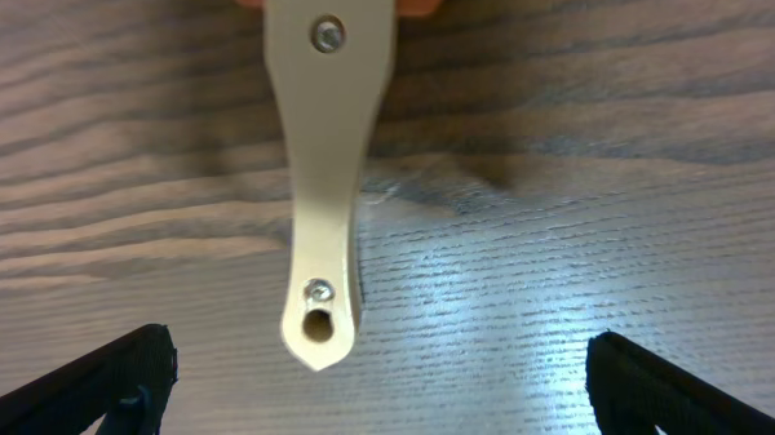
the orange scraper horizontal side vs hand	left
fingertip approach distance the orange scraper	0.048 meters
